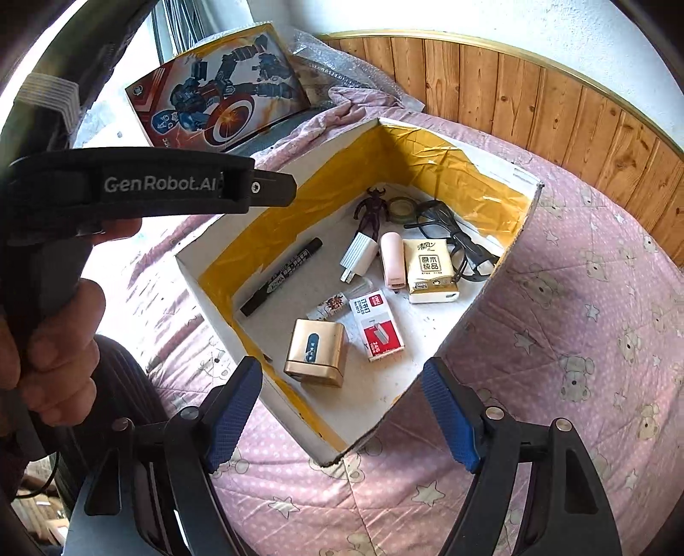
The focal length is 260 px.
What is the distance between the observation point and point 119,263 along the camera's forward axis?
0.43 metres

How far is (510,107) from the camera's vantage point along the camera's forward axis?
1.219ft

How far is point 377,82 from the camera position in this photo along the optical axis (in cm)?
52.3

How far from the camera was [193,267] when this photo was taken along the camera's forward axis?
0.23 meters

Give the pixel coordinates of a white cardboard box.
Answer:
(528,205)

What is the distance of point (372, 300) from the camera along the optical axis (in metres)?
0.27

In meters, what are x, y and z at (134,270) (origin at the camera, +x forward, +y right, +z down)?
(0.391, -0.398, -0.036)

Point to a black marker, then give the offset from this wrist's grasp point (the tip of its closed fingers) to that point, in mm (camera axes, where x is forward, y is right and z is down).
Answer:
(282, 278), offset (187, -73, -50)

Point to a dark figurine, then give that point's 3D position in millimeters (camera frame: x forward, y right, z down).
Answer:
[372, 212], at (345, 42, -105)

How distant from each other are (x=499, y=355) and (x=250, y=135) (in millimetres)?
723

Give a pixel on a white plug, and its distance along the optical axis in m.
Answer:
(359, 255), 0.283 m

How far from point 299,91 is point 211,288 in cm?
66.0

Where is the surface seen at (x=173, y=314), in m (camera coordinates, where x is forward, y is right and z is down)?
(0.328, -0.247, 0.036)

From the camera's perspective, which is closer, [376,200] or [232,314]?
[232,314]

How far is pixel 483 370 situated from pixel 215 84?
0.80 meters

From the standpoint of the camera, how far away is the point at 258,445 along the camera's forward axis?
224mm

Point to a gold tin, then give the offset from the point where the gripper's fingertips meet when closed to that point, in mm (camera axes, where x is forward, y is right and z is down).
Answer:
(316, 351), offset (94, -22, 16)

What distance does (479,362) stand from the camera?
0.766 ft

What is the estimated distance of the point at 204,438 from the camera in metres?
0.06

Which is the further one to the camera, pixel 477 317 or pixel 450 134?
pixel 450 134

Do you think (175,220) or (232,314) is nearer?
(232,314)

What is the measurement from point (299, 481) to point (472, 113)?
73.1 centimetres

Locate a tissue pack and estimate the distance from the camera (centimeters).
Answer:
[428, 261], 27.4 centimeters
